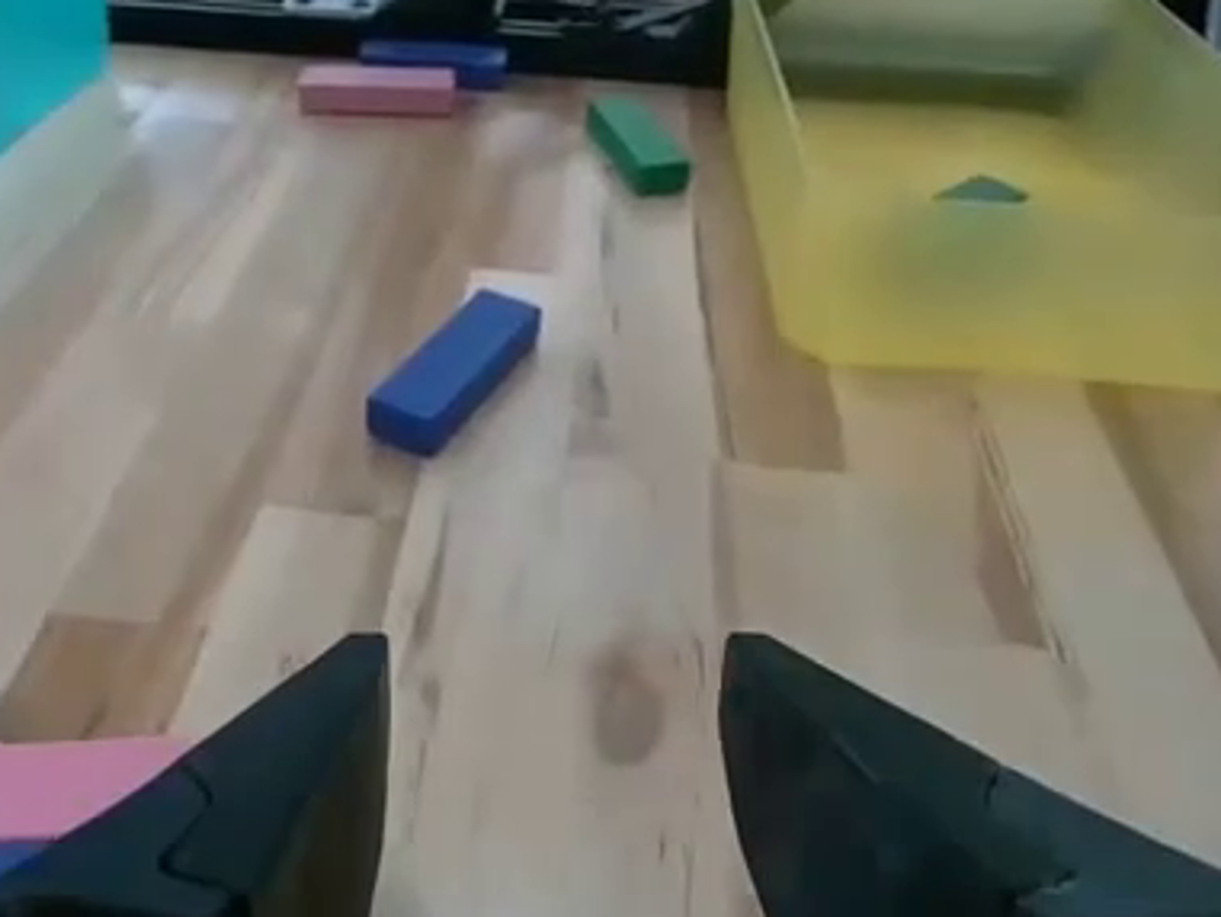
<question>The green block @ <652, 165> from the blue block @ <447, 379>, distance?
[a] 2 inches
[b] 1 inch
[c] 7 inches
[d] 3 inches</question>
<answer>c</answer>
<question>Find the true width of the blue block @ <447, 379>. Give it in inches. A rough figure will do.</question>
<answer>1 inch.</answer>
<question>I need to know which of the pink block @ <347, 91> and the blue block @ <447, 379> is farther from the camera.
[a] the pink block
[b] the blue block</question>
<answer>a</answer>
